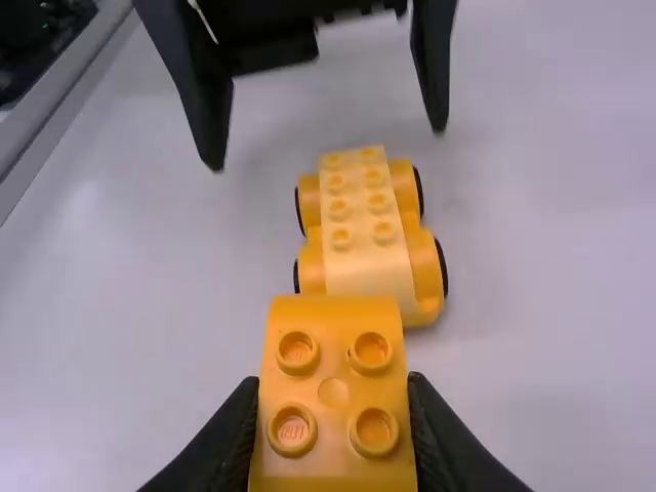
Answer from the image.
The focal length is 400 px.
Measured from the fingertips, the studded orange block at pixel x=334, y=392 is 0.5 inches away.
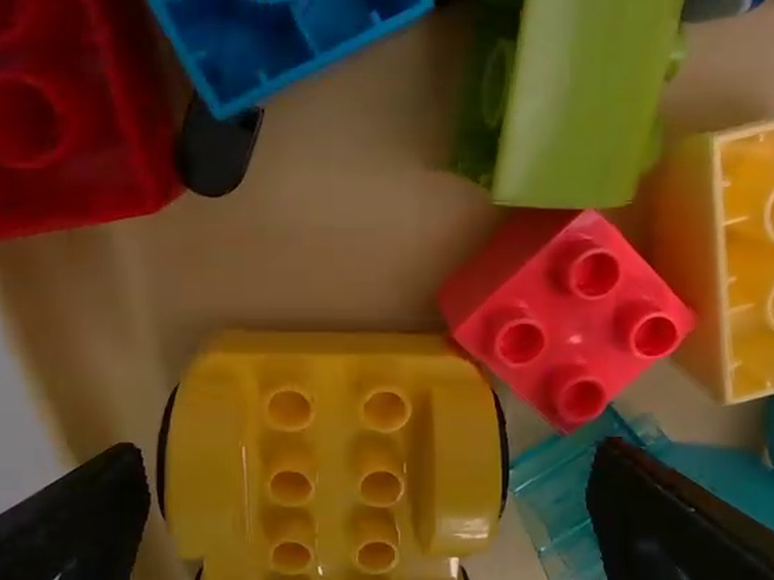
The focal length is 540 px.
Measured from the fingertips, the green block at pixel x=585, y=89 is 2.8 inches away.
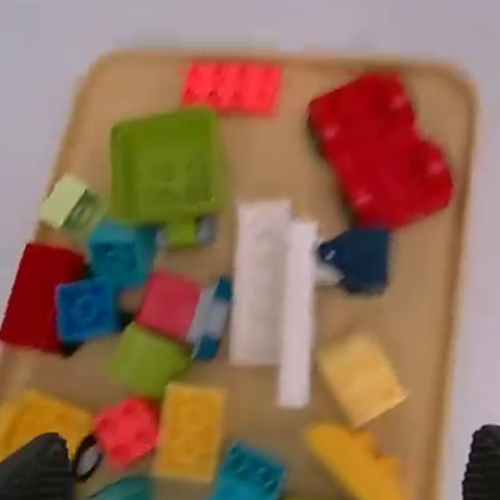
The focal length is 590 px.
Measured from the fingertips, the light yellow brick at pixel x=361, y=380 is 8.8 inches away.
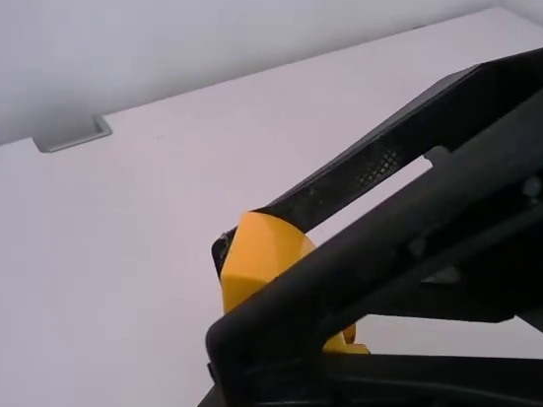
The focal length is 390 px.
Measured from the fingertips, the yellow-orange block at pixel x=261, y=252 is 1.5 inches away.
